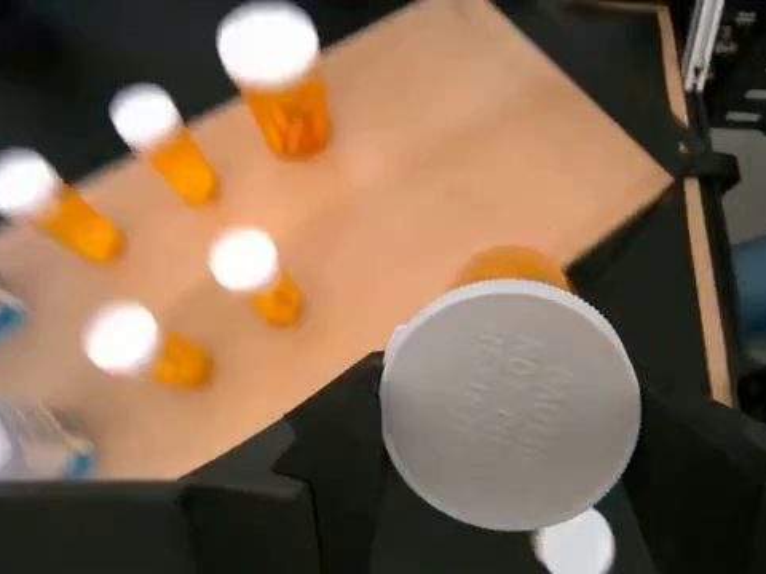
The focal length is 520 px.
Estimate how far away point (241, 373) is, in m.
0.25
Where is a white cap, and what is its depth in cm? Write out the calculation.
Position in the image: (511, 397)
Edge pixels: (510, 281), (510, 530)
Apparent size = 530 − 281 = 249 px
Physical size ≈ 4.4 cm
Depth = focal length × physical size ÷ apparent size = 520 × 4.4 ÷ 249 = 9.2 cm
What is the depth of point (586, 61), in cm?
51.0
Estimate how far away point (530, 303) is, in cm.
8.4
